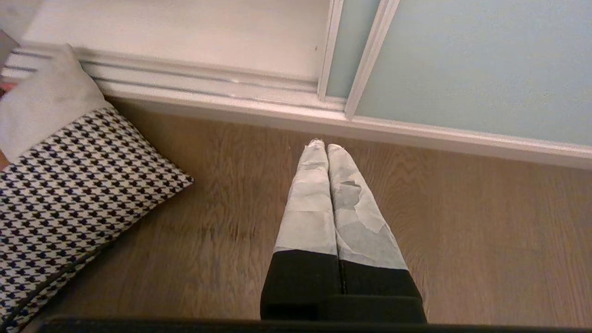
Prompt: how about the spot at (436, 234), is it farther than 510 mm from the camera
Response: yes

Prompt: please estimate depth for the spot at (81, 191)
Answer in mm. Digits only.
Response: 552

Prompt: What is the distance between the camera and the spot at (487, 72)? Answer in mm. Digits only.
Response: 498

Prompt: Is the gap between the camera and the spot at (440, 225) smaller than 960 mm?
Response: yes

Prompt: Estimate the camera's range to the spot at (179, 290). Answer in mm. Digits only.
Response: 612

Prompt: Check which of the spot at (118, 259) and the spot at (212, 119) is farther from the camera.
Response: spot at (212, 119)

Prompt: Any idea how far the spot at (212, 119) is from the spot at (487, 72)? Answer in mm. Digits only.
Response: 583

